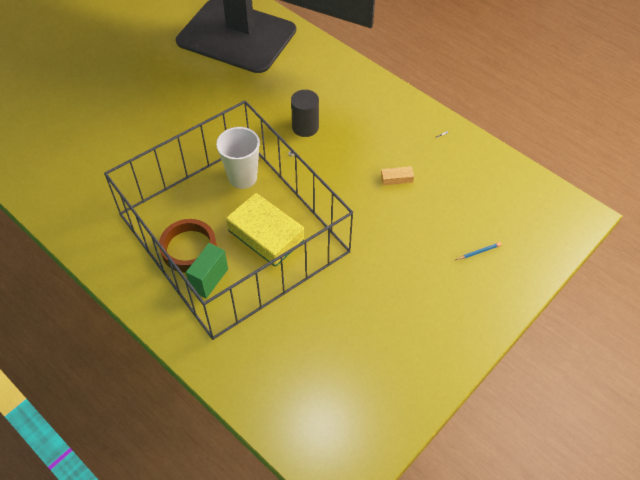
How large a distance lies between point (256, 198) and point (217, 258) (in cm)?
14.8

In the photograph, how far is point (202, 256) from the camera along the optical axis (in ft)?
3.792

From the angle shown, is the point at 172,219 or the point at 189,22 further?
the point at 189,22

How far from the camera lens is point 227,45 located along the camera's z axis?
4.957ft

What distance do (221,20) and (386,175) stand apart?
548 millimetres

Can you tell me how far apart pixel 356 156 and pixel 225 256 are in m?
0.338

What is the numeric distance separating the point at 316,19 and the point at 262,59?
1.218m

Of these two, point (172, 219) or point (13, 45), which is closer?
point (172, 219)

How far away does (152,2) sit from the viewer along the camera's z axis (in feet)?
5.265

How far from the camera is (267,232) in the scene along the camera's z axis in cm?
120.7

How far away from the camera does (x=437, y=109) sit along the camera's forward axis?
142.2 centimetres

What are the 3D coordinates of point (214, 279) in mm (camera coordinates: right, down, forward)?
(-172, 64, 1175)

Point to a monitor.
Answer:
[257, 29]

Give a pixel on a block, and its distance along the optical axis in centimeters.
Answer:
[397, 175], 130.5 centimeters

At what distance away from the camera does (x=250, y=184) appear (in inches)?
51.38

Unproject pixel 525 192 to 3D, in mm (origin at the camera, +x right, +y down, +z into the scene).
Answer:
(371, -86, 1306)

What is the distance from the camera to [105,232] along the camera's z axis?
4.112 feet

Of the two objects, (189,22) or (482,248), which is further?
(189,22)

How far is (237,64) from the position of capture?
58.28 inches
